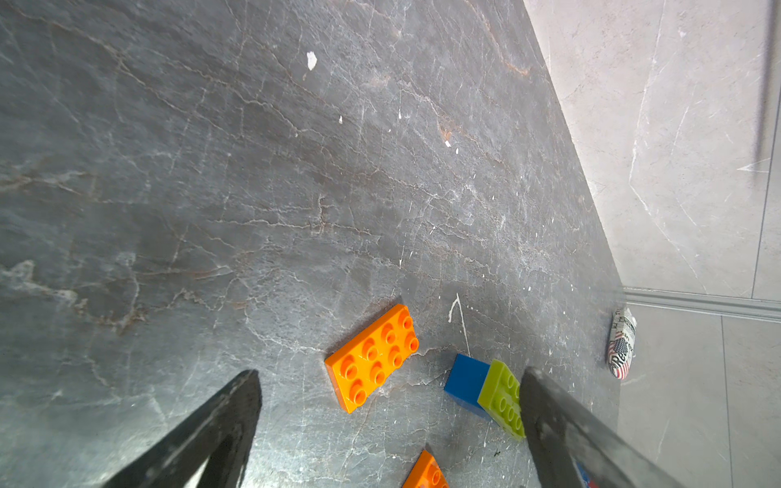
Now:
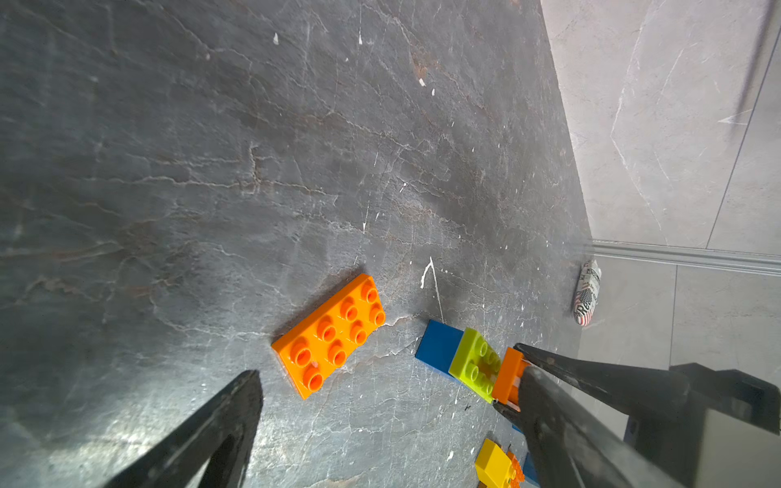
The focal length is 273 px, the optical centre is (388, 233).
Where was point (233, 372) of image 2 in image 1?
[294, 381]
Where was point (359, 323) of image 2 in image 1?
[396, 348]
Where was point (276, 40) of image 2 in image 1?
[341, 121]
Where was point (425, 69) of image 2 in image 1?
[450, 133]
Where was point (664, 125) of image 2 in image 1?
[682, 173]
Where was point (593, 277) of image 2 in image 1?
[627, 326]
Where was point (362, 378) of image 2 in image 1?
[396, 403]
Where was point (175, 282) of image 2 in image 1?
[262, 300]
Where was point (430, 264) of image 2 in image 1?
[456, 300]
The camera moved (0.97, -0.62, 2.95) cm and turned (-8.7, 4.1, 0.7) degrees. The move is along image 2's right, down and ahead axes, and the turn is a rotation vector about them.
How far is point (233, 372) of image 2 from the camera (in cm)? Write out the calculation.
In image 1: (294, 381)
Lens distortion: small, but non-square pixels can throw off triangulation
Depth by eye ≈ 12.3 cm
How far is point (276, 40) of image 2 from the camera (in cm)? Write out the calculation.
In image 1: (341, 121)
Lens distortion: small, but non-square pixels can throw off triangulation
Depth by eye ≈ 12.7 cm
